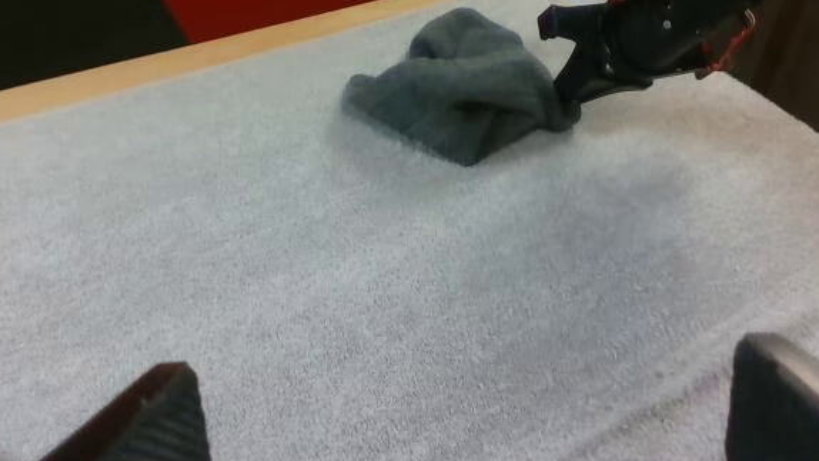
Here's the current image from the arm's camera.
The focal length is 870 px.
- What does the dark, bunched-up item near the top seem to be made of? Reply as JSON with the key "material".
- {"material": "fabric"}
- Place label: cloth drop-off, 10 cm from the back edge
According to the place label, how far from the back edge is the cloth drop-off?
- 10 cm
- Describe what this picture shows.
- A black robotic gripper is at a bunched-up dark grey-green cloth lying on a pale, fuzzy surface with a light wood-coloured edge behind it.
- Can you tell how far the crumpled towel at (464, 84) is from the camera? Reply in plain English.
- Depth: 645 millimetres.
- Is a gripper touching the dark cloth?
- Yes, it is.
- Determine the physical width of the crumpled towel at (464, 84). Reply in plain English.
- Roughly 117 millimetres.
